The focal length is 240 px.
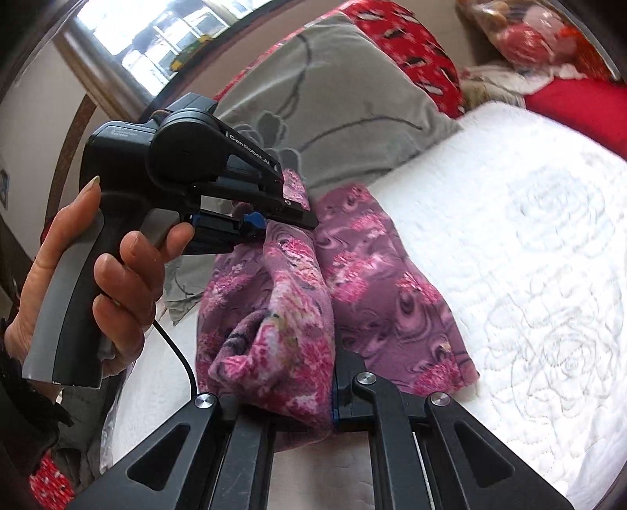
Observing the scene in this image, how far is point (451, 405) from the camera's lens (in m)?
0.062

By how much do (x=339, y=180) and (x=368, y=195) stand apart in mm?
55

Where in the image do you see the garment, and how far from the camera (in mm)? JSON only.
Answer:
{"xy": [384, 298], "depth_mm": 141}

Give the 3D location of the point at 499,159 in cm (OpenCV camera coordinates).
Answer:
(19.2, -11.4, 18.2)

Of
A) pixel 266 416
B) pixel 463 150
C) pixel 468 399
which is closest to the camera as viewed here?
pixel 266 416

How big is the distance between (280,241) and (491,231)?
0.155 meters

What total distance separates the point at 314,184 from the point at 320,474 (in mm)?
293

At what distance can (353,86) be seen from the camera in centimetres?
22.9

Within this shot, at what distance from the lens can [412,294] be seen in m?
0.134

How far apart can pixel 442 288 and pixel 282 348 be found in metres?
0.121

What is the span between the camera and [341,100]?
238 millimetres

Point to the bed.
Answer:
(549, 235)

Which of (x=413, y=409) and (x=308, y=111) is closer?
(x=413, y=409)

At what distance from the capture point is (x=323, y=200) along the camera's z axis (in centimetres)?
27.1

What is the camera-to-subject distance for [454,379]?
9.7 centimetres

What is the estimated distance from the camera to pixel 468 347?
11.2 cm

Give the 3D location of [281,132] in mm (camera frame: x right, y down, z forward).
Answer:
(-46, -167, 263)

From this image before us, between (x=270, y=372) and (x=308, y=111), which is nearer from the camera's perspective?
(x=270, y=372)

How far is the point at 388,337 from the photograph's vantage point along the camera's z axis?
13.1cm
